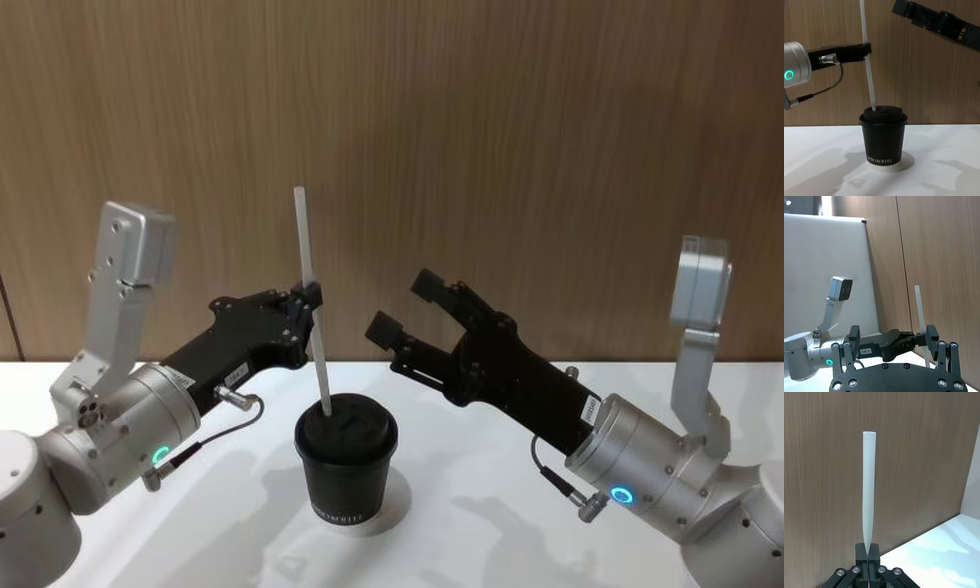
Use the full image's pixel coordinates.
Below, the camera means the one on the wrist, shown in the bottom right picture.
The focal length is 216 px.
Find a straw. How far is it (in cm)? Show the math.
Pixel: (868, 488)
Edges: (868, 554), (869, 431)
Apparent span = √((869 − 868)² + (554 − 431)²) = 123 px
Actual span ≈ 9.1 cm
Distance = focal length × actual span ÷ apparent span = 216 × 9.1 ÷ 123 = 16.0 cm
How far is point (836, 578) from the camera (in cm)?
15.3
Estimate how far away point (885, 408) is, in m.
0.39
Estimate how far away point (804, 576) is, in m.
0.40
